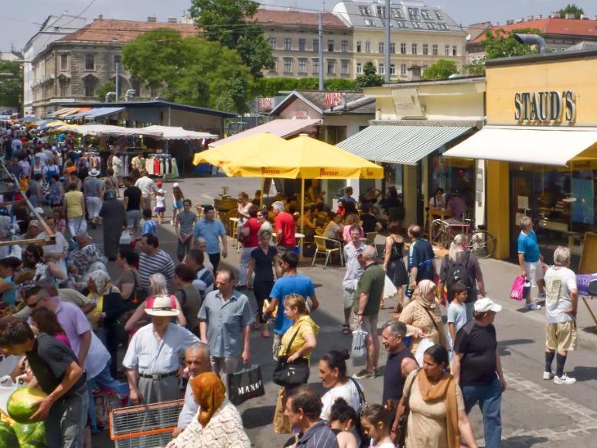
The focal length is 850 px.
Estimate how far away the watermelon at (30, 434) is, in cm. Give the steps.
Opposite edges: (11, 426), (45, 426)
Real size: about 27.0 cm
Size in pixels = 45 - 11 = 34 px
Depth = focal length * real size / size in pixels = 850 * 27.0 / 34 = 675.0 cm
